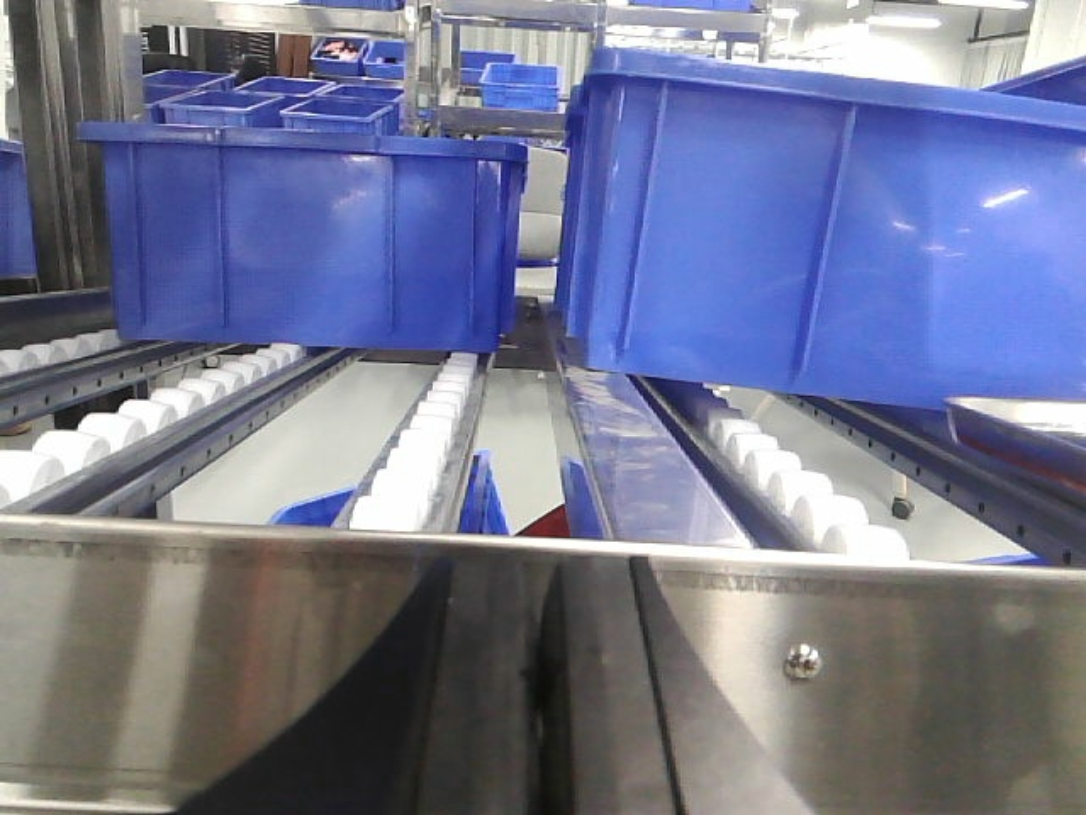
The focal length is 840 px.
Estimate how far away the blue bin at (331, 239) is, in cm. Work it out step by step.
Actual span ≈ 32.3 cm
Edges: (110, 230), (515, 247)
Span in the image = sqrt((515 - 110)^2 + (247 - 230)^2) = 405 px
Distance = focal length * actual span / span in the image = 840 * 32.3 / 405 = 67.0 cm
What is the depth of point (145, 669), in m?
0.184
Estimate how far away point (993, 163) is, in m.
0.467
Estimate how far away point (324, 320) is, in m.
0.693
